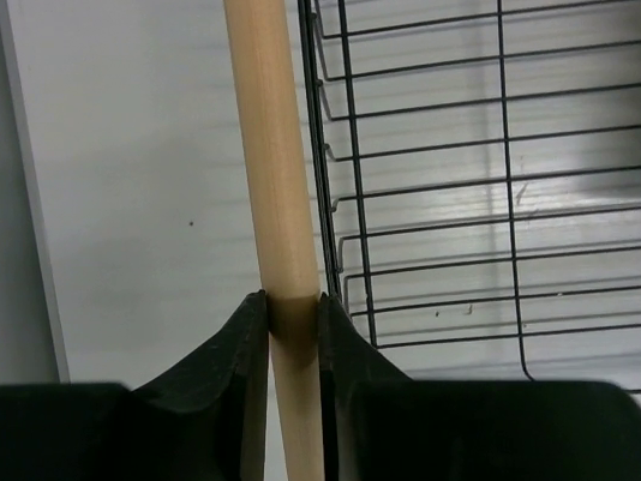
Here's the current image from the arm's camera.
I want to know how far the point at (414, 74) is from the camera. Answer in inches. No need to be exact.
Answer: 13
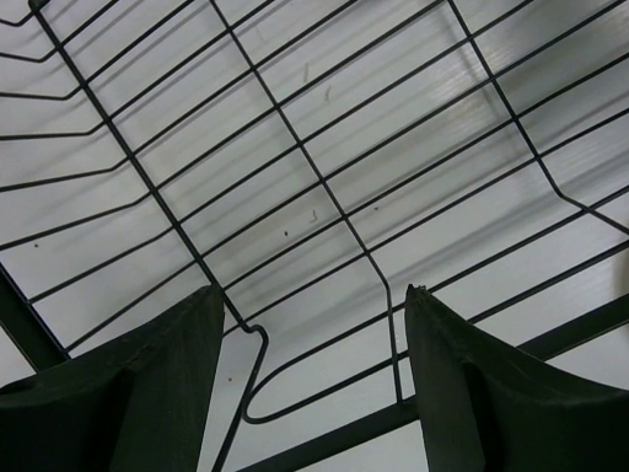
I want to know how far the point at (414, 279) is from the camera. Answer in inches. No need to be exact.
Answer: 13
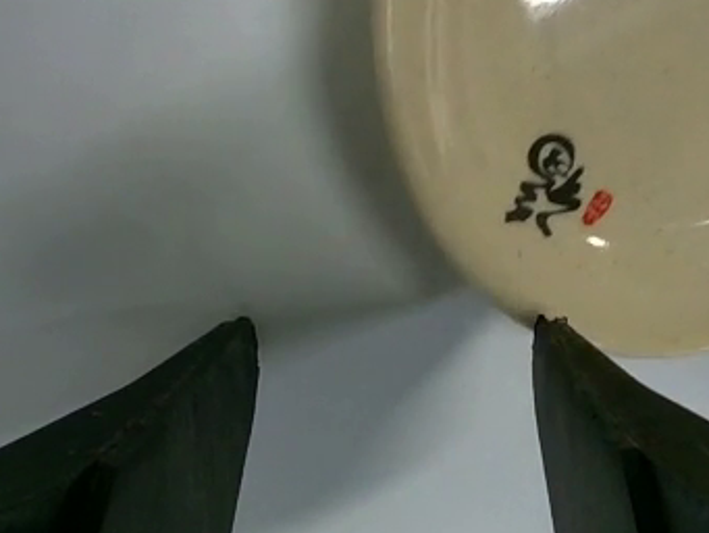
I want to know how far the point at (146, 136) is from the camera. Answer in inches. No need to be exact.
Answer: 5
